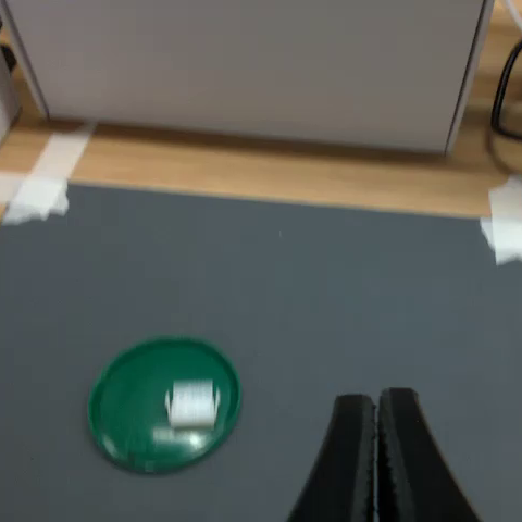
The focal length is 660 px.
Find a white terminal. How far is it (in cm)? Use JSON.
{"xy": [190, 402], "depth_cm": 39.4}
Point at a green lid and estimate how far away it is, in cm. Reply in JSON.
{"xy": [164, 405], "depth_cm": 39.6}
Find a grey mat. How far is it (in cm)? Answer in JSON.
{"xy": [356, 295], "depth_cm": 45.9}
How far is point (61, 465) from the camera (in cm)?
37.1
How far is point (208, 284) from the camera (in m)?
0.457
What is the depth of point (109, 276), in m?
0.457
